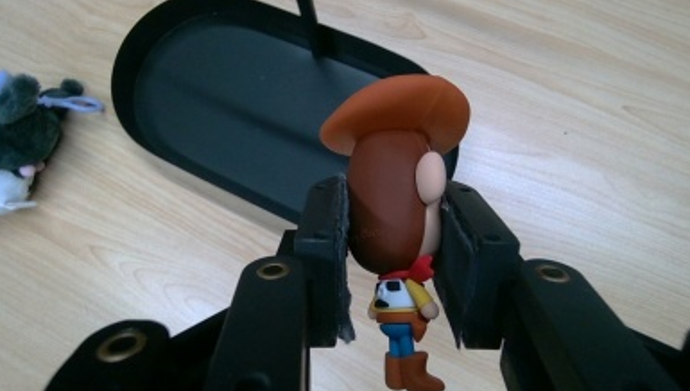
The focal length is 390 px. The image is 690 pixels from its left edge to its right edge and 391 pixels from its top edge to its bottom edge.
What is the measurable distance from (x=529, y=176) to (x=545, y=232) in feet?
0.148

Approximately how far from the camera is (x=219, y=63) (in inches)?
13.89

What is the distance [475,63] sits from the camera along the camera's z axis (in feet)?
1.077

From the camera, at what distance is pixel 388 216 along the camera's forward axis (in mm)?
93

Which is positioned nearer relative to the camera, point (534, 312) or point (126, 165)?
point (534, 312)

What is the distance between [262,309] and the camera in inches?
2.48

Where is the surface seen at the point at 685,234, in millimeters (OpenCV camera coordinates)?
(256, 29, 282)

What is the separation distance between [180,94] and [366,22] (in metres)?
0.178

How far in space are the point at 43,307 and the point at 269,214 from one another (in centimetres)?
20.4

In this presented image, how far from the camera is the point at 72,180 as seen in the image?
1.145 feet

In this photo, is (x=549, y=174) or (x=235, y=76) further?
(x=235, y=76)

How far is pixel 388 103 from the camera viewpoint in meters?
0.094

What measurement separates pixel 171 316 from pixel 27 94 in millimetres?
195

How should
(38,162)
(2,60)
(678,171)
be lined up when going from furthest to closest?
1. (2,60)
2. (38,162)
3. (678,171)

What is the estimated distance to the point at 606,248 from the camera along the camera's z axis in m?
0.286

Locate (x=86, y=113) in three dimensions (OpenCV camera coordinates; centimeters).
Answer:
(-23.5, -7.4, 36.1)

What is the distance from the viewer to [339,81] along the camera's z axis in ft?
1.102

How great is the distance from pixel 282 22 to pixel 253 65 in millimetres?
45

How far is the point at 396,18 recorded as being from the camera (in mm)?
345

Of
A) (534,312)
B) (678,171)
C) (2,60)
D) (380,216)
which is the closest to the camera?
(534,312)

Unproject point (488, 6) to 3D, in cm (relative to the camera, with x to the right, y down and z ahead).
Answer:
(12.7, -16.7, 33.8)

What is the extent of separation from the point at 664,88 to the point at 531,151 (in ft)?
0.395

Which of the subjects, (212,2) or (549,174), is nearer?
(549,174)
